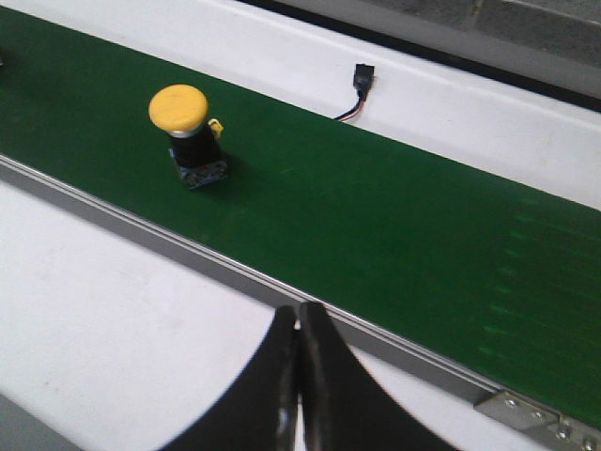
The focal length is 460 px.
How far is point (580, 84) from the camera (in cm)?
45.6
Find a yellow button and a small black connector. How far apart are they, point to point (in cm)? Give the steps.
Yellow button: at (178, 108), depth ≈ 28.2 cm
Small black connector: at (363, 72), depth ≈ 48.4 cm
Offset in the image plane ≈ 16.4 cm
Depth offset = 48.4 - 28.2 = 20.2 cm
Straight-line distance = sqrt(offset in the image plane^2 + depth offset^2) = sqrt(16.4^2 + 20.2^2) = 26.0 cm
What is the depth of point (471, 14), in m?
0.44
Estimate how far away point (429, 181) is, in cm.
35.0
